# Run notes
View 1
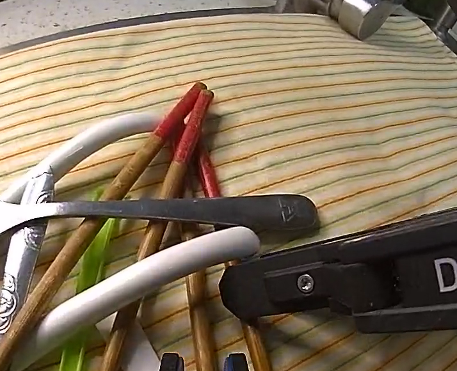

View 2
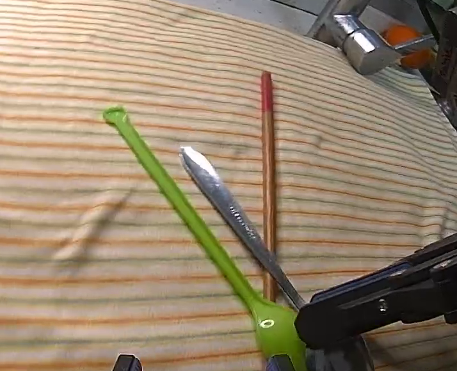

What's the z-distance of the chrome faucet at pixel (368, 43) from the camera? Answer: 35.5 cm
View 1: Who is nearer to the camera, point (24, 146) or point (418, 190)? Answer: point (24, 146)
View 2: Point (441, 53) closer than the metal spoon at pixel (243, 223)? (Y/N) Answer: Y
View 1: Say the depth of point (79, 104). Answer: 18.3 cm
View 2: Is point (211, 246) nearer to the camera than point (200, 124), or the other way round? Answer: point (211, 246)
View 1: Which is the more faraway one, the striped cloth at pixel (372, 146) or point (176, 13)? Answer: point (176, 13)
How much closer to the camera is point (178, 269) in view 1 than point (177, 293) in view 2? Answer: 4.3 cm
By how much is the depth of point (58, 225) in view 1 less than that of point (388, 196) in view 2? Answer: 12.0 cm
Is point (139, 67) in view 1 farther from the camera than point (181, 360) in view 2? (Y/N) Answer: Y
